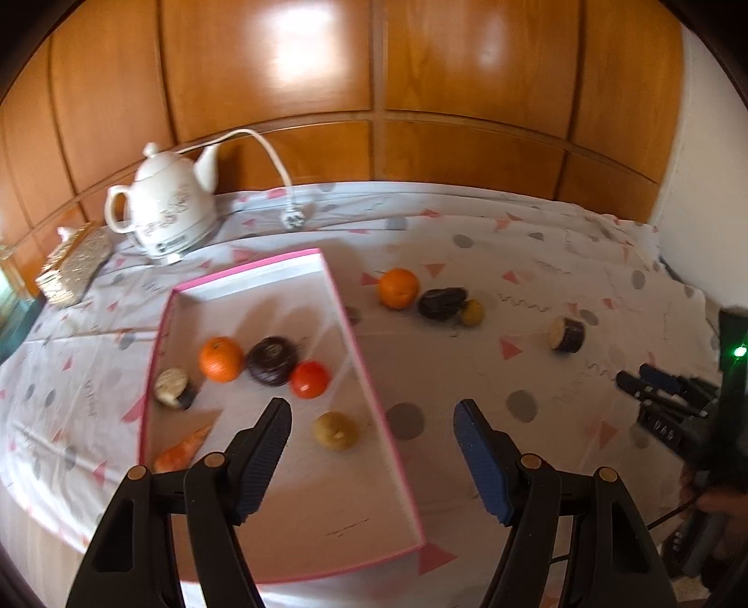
Would light from a torch held at the carrot have to travel left or right across the picture to reach the tan fruit at (335, 430)? Answer: right
From the camera's angle, does the white teapot head right if it's pushed away from the tan fruit at (335, 430)? Answer: no
Horizontally speaking, is the yellow-green fruit at (472, 312) between the white teapot and the left edge of the image? Answer: no
Is the strip of image to the left of the carrot narrower than the strip to its right? Answer: yes
If someone looked at this image through the back of the sheet, on which side of the dark round fruit at (272, 360) would they see the yellow-green fruit at (472, 312), left or right? Answer: left
